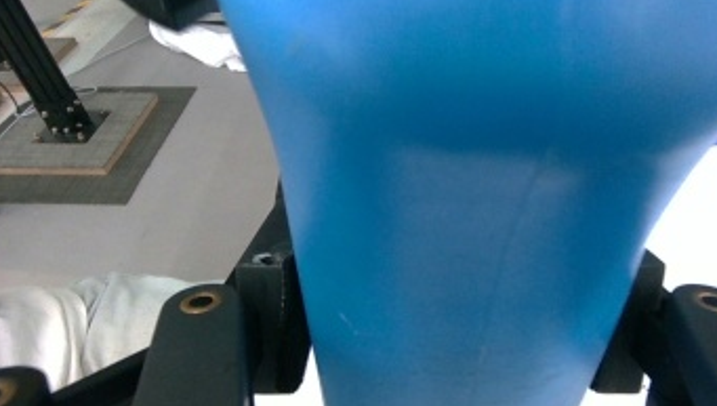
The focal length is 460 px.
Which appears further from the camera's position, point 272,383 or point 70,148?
point 70,148

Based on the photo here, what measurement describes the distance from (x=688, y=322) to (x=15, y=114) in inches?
80.76

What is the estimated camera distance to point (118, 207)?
1.332 m

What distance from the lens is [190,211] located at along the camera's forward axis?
4.264ft

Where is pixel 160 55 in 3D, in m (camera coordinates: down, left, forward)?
(-0.625, 0.834, 1.973)

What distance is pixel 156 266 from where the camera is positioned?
1175 mm

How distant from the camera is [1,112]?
1691 mm

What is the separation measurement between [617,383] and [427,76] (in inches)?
2.96

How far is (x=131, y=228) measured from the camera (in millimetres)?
1273

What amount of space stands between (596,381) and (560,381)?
0.018 metres

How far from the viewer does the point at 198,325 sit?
6.5cm

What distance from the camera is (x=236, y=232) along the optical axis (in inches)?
48.53

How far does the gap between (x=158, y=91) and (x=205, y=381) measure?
6.290 feet

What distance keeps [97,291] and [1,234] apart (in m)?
1.093

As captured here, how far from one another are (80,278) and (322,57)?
4.370 ft

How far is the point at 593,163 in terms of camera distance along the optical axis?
1.58 inches

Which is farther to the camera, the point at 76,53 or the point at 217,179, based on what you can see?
the point at 76,53

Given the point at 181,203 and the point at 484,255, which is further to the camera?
the point at 181,203

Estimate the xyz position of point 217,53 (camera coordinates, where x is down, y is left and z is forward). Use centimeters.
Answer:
(-62.0, 58.0, 191.8)

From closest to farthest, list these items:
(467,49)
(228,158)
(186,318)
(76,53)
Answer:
(467,49), (186,318), (228,158), (76,53)

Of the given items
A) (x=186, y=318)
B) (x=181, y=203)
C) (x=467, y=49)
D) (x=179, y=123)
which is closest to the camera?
(x=467, y=49)

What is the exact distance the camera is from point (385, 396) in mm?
73

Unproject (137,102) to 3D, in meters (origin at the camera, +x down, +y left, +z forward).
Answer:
(-0.366, 0.794, 1.690)
